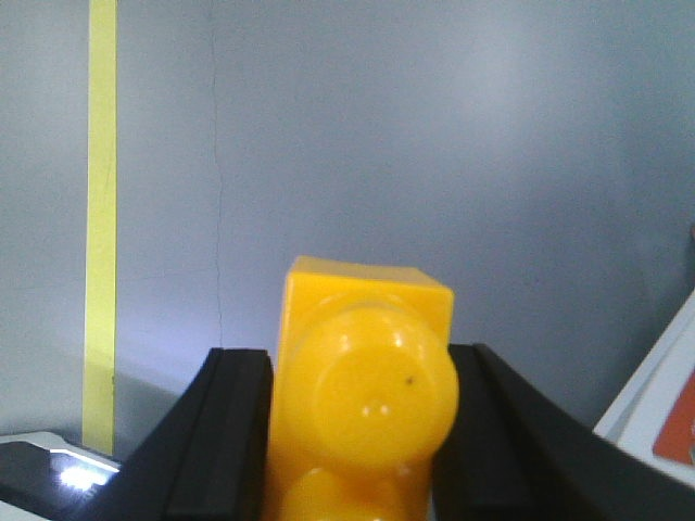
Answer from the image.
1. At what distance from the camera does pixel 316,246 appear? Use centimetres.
113.1
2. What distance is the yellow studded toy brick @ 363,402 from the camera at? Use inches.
3.7
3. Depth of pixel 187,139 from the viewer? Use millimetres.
1152
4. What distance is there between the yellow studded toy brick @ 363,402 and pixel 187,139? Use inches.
44.9
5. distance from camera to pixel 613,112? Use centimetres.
127.6
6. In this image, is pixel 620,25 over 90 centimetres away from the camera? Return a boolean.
True
